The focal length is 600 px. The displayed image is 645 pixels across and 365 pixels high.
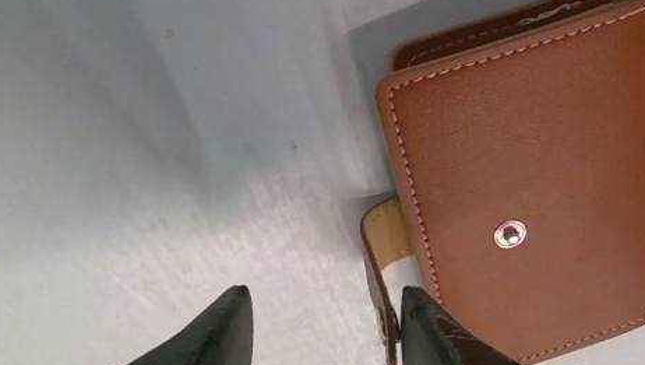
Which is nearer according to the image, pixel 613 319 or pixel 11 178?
pixel 11 178

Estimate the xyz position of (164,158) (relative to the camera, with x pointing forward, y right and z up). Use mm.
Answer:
(155, -41, 6)

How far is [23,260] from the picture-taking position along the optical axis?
162 millimetres

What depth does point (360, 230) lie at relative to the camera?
0.571ft

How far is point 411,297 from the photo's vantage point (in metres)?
0.14

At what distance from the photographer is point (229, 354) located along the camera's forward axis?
0.10 metres

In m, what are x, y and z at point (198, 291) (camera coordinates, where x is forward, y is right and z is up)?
(0.175, -0.036, -0.032)

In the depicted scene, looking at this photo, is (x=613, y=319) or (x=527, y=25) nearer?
(x=527, y=25)

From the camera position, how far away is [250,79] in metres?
0.15

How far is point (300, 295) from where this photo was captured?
0.18m

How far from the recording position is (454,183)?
0.498 feet

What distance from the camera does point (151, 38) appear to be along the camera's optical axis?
5.59 inches

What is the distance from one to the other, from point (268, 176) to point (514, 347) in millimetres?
93

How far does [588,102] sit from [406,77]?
0.05 meters

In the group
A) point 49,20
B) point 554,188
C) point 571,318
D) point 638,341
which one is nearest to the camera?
point 49,20

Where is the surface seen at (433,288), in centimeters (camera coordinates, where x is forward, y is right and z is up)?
(16.6, 3.1, -3.0)

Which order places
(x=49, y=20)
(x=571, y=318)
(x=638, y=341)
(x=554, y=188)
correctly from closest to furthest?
(x=49, y=20)
(x=554, y=188)
(x=571, y=318)
(x=638, y=341)

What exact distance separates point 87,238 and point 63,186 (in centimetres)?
1.6

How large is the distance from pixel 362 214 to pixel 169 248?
0.180 feet

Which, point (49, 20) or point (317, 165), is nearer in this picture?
point (49, 20)

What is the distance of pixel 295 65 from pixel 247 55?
0.01 m

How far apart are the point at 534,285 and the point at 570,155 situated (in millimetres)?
40

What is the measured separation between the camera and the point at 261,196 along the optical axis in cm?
16.4
